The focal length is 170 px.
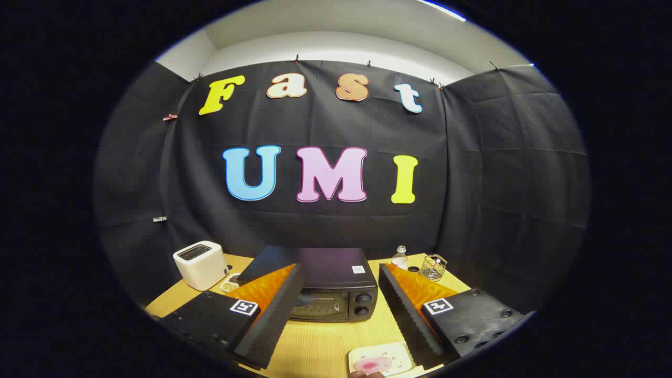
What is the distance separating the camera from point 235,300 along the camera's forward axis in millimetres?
63

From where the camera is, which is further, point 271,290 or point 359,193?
point 359,193

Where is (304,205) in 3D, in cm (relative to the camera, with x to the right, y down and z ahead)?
(-18.5, 5.5, 85.2)

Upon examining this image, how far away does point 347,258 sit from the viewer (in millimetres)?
450

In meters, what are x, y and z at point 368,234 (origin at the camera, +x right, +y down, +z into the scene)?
(0.154, 0.244, 0.920)

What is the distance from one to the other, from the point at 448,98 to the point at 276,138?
1.251 meters

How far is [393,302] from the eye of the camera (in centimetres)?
9.2

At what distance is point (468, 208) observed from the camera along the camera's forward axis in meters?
0.873

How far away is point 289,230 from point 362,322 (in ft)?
2.049

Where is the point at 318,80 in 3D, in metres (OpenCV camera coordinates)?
(-0.135, -0.811, 0.820)

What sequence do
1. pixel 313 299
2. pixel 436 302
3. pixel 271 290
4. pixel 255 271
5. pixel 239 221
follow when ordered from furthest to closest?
pixel 239 221, pixel 255 271, pixel 313 299, pixel 271 290, pixel 436 302

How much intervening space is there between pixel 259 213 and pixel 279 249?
397 millimetres

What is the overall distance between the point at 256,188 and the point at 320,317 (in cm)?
72.5

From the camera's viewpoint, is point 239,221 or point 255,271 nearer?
point 255,271

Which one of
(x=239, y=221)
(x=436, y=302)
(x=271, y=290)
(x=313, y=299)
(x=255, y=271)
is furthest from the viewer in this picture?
(x=239, y=221)

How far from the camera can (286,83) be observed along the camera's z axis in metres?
0.790

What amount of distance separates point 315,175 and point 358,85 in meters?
0.715

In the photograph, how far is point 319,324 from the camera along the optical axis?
1.143 feet

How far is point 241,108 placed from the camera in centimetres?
75.6

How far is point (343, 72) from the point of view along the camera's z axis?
837 mm

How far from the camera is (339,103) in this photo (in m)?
0.853

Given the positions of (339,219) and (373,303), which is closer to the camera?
(373,303)

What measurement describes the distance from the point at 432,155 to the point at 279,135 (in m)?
0.929
